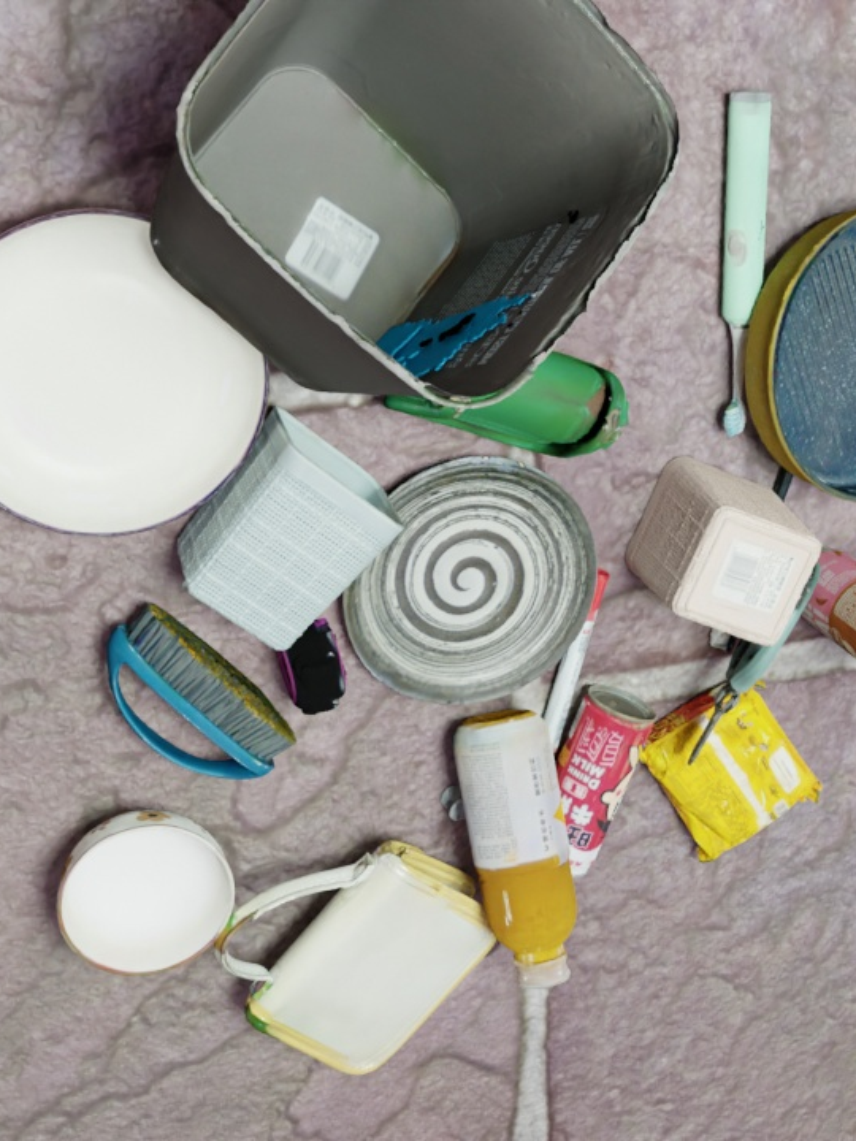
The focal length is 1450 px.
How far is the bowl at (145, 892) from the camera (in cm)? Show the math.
Opposite edges: (56, 892), (235, 892)
Physical size across the view ≈ 11.9 cm
Apparent size = 235 - 56 = 179 px
Distance = focal length * physical size / apparent size = 1450 * 11.9 / 179 = 96.4 cm
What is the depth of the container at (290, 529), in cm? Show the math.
Opposite edges: (344, 455), (223, 617)
Physical size across the view ≈ 12.4 cm
Apparent size = sqrt((344 - 223)^2 + (617 - 455)^2) = 202 px
Distance = focal length * physical size / apparent size = 1450 * 12.4 / 202 = 89.0 cm
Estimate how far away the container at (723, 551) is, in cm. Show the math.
Opposite edges: (640, 519), (806, 586)
Physical size across the view ≈ 11.9 cm
Apparent size = sqrt((806 - 640)^2 + (586 - 519)^2) = 179 px
Distance = focal length * physical size / apparent size = 1450 * 11.9 / 179 = 96.4 cm
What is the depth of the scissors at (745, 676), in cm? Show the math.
Opposite edges: (820, 573), (688, 754)
Physical size across the view ≈ 15.4 cm
Apparent size = sqrt((820 - 688)^2 + (754 - 573)^2) = 224 px
Distance = focal length * physical size / apparent size = 1450 * 15.4 / 224 = 99.7 cm
